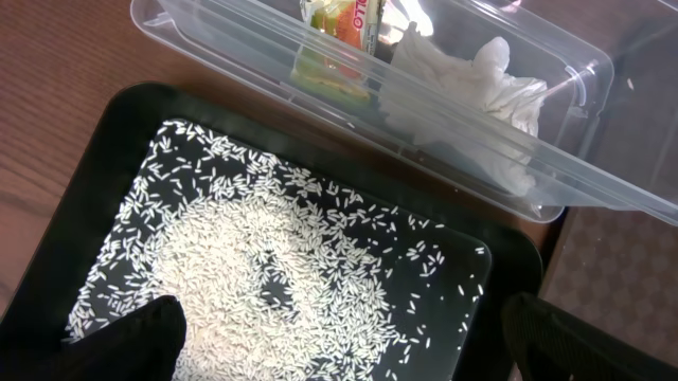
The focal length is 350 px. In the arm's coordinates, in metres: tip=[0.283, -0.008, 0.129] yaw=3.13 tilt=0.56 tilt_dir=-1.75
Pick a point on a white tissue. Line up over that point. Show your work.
White tissue: at (474, 80)
Spot straight below the gripper: (317, 261)
Offset right in the image ~ 0.094 m
Offset up in the image ~ 0.114 m
Image right, in the arm's axes = (cos(yaw), sin(yaw)) = (cos(3.13), sin(3.13)) = (-1.000, 0.012)
Image up, in the arm's axes = (-sin(yaw), cos(yaw)) = (-0.012, -1.000)
Move = offset right * image right + offset up * image up = 0.094 * (-1.000, 0.012) + 0.114 * (-0.012, -1.000) = (-0.095, -0.113) m
New position = tip + move = (0.283, -0.008) + (-0.095, -0.113) = (0.188, -0.121) m
Length of the move = sqrt((-0.095)**2 + (-0.113)**2) = 0.148 m
Lined up before the move (within 0.02 m)? 0.148 >= 0.02, so no
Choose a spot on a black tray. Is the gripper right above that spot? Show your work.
Black tray: at (149, 104)
Spot straight below the gripper: (317, 261)
Offset right in the image ~ -0.105 m
Offset up in the image ~ 0.097 m
Image right, in the arm's axes = (cos(yaw), sin(yaw)) = (cos(3.13), sin(3.13)) = (-1.000, 0.012)
Image up, in the arm's axes = (-sin(yaw), cos(yaw)) = (-0.012, -1.000)
Move = offset right * image right + offset up * image up = -0.105 * (-1.000, 0.012) + 0.097 * (-0.012, -1.000) = (0.104, -0.098) m
New position = tip + move = (0.283, -0.008) + (0.104, -0.098) = (0.387, -0.106) m
Length of the move = sqrt(0.104**2 + (-0.098)**2) = 0.143 m
Lined up (within 0.02 m)? 0.143 >= 0.02, so no
